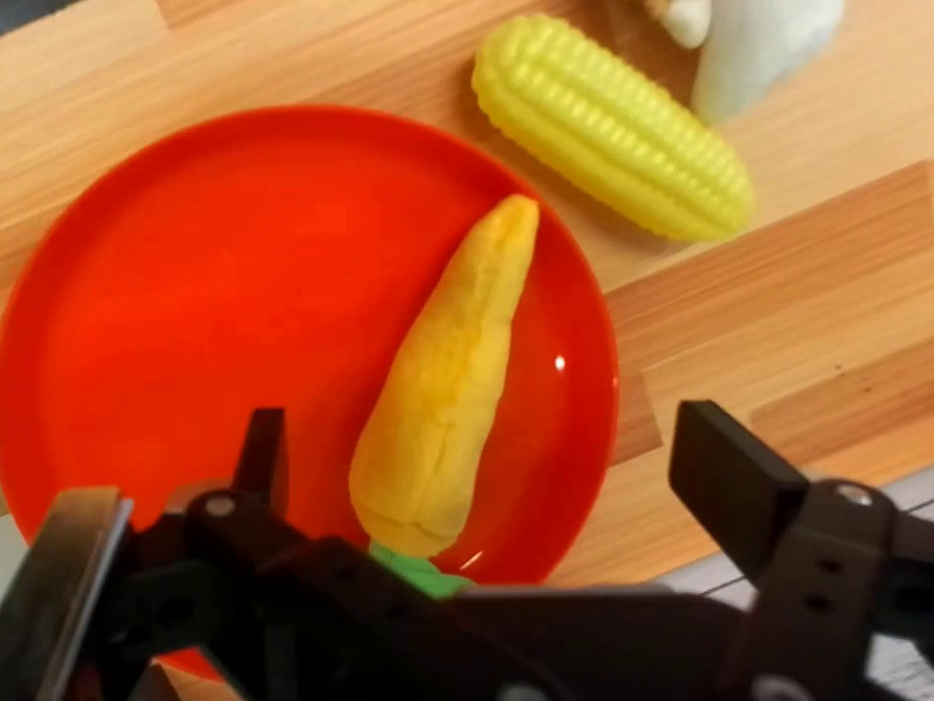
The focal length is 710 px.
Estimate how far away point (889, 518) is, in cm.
11.3
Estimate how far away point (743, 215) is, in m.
0.205
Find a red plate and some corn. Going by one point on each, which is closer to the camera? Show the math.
Red plate: at (197, 283), depth ≈ 22.0 cm
Corn: at (615, 130), depth ≈ 19.4 cm
Comparison: 19.4 < 22.0
Answer: corn
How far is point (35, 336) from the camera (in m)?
0.212
